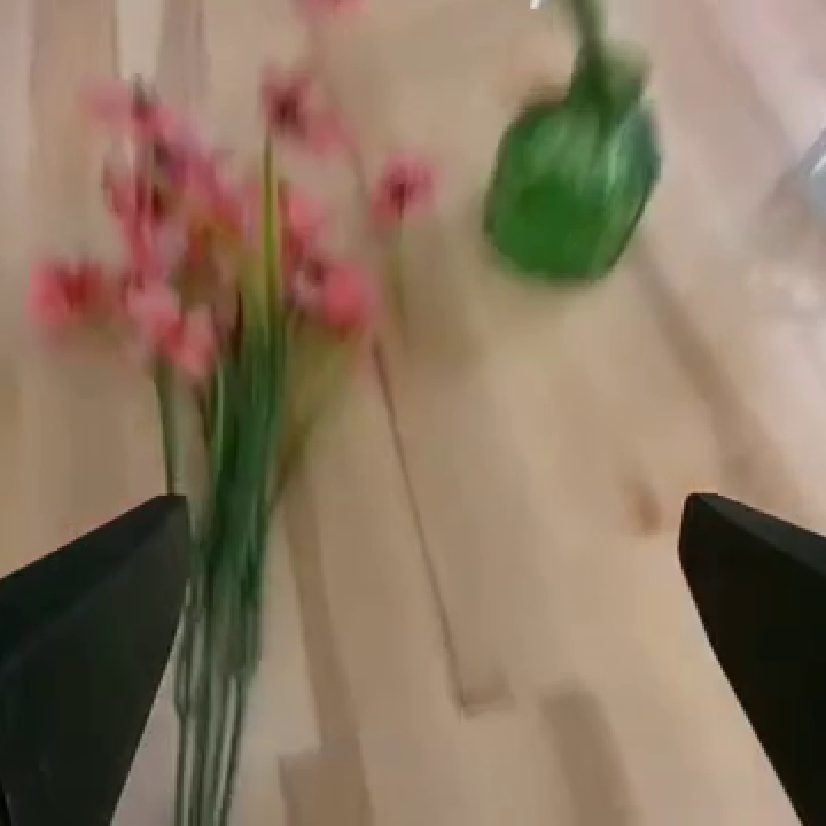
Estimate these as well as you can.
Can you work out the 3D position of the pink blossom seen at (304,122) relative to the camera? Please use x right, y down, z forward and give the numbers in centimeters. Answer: (-3.8, -13.8, 36.3)
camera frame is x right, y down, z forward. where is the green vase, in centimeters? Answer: (7.3, -9.0, 27.5)
